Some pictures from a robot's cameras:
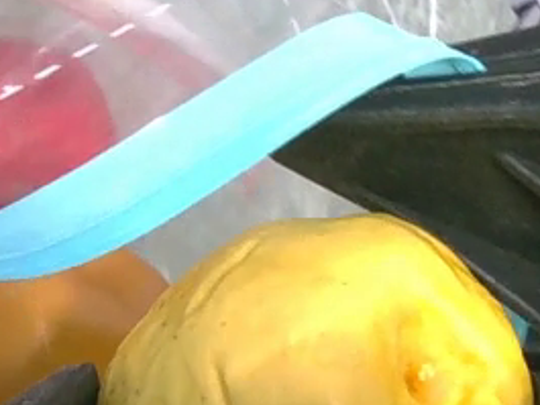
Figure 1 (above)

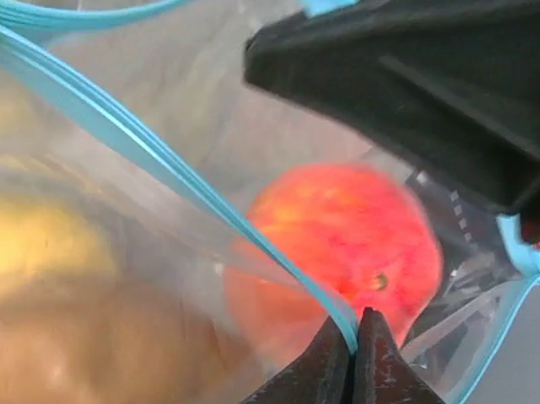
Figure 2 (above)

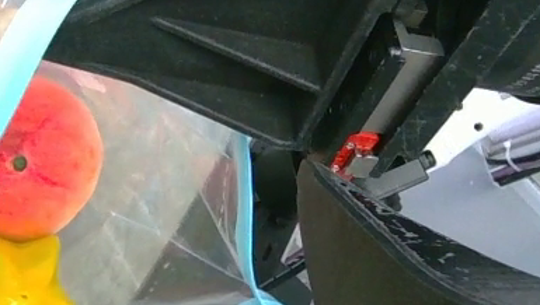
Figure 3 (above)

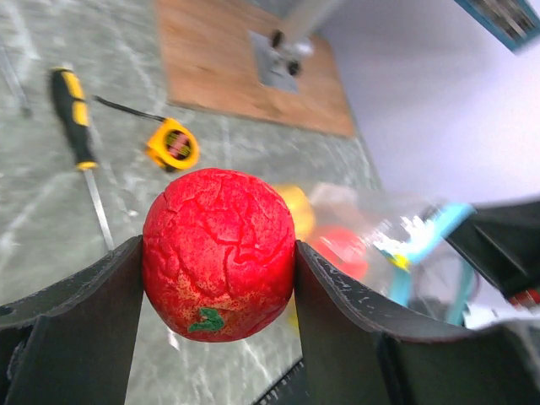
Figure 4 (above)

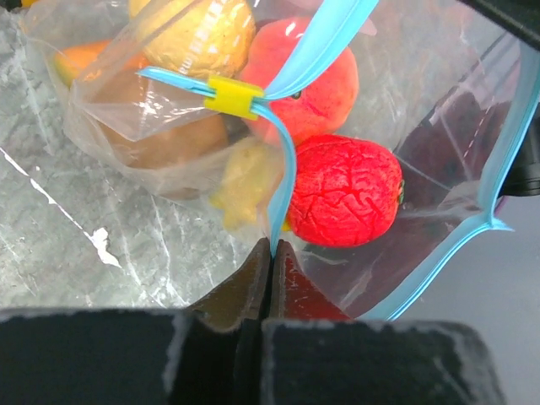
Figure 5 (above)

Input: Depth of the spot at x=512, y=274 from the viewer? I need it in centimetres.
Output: 47.9
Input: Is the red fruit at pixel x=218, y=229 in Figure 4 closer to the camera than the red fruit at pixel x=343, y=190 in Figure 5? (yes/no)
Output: yes
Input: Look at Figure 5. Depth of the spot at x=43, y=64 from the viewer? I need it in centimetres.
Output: 27.4
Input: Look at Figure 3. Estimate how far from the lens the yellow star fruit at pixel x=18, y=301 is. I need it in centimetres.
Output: 24.8
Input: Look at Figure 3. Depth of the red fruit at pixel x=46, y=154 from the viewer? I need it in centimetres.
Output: 26.2
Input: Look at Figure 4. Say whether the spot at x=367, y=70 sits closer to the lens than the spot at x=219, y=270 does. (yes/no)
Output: no
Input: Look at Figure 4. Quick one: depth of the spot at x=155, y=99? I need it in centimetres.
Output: 44.1
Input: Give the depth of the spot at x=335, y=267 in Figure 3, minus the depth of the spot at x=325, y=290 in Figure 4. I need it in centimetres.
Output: 2.2
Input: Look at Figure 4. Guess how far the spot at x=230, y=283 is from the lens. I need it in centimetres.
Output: 11.8
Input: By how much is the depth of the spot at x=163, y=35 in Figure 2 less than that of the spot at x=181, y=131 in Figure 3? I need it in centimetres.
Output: 6.7
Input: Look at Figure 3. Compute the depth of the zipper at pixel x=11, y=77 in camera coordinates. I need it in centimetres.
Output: 14.3
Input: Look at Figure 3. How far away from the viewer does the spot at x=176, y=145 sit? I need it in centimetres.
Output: 48.5
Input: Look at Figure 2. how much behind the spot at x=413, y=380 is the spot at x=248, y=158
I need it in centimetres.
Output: 34.5
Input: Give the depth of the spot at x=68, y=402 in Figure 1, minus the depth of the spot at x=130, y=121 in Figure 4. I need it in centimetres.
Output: -27.7
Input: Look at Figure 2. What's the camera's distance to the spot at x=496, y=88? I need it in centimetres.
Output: 13.4
